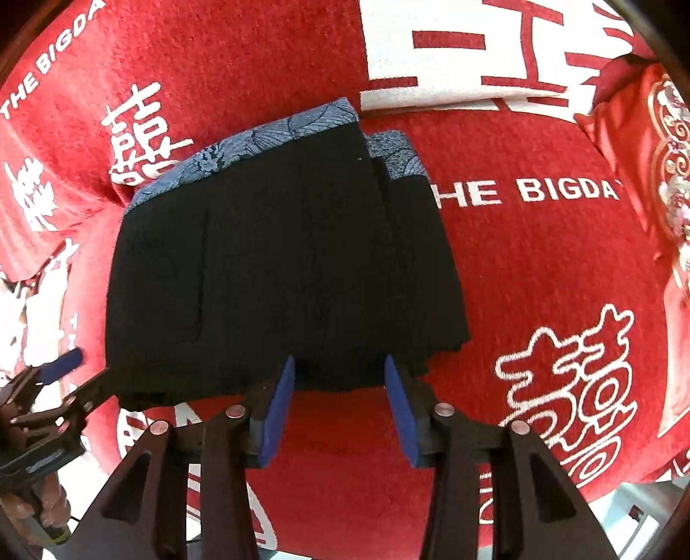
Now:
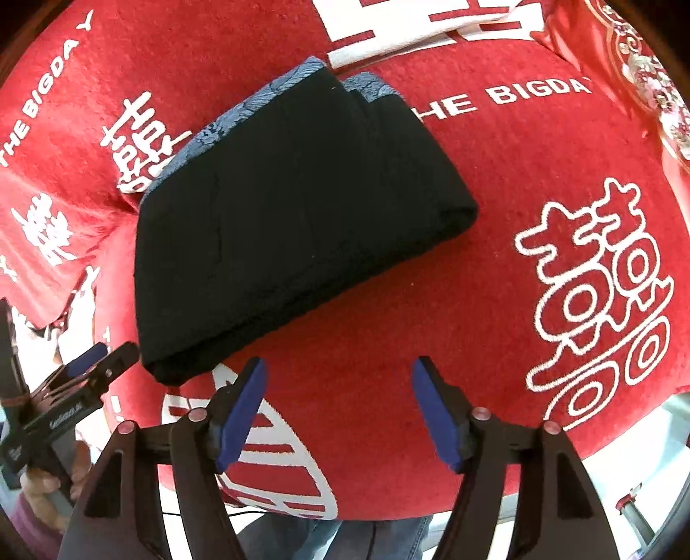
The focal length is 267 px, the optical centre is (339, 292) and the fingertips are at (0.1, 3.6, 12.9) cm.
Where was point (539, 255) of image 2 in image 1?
[515, 380]
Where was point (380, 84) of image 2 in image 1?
[408, 156]
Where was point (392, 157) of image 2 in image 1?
[403, 256]
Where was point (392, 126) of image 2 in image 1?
[410, 222]
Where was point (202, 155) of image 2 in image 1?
[195, 183]
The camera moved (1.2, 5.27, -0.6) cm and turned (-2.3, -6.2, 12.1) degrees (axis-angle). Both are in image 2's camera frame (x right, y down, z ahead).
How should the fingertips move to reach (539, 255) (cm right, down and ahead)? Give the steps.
Match in image 1: (515, 380)
Lens distortion: too large to triangulate
Depth by eye ≈ 14.3 cm
Right of the camera ≈ 13.6 cm
Down from the camera ≈ -2.5 cm
Offset = (right, down, depth) - fingertips = (13.6, -2.5, 14.3) - (0.1, 3.6, 12.9) = (13.5, -6.1, 1.4) cm
Between the fingers? no
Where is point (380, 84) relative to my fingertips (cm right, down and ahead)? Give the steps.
Match in image 1: (408, 156)
Lens distortion: too large to triangulate
Depth by eye ≈ 16.2 cm
Right of the camera ≈ 3.2 cm
Down from the camera ≈ -16.5 cm
Offset = (right, down, depth) - fingertips = (3.2, -16.5, 16.2) - (0.1, 3.6, 12.9) = (3.1, -20.1, 3.3) cm
Between the fingers? no
